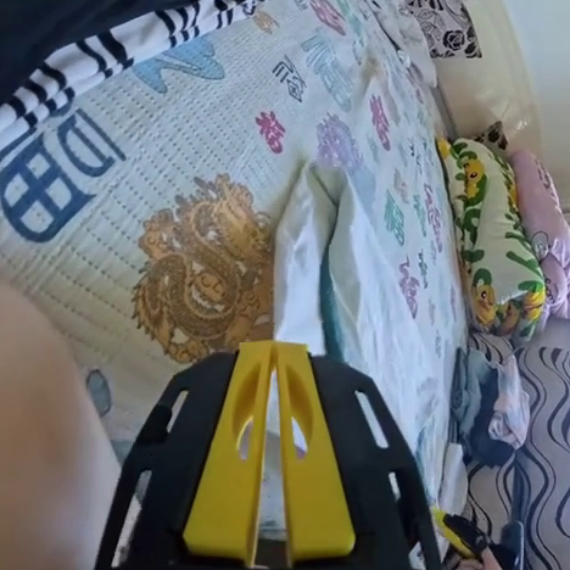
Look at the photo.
Prompt: Okay, how far behind point 481,424 does point 419,80 sit, in mm? Roughly is fine.
Response: 547

